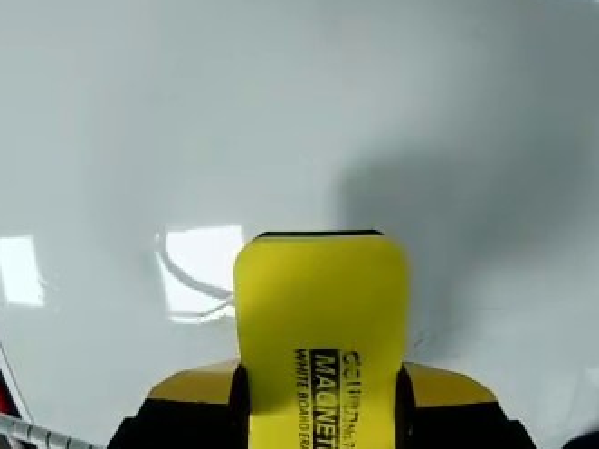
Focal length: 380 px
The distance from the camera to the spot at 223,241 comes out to 19.0 centimetres.
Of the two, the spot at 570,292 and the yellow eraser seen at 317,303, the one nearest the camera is the yellow eraser seen at 317,303.
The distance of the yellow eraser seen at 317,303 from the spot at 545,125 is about 14.5 centimetres.
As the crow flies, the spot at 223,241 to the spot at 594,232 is 19.6 centimetres.
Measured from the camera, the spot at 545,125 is 15.3 centimetres away.
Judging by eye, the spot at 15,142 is 20.4 centimetres from the camera.
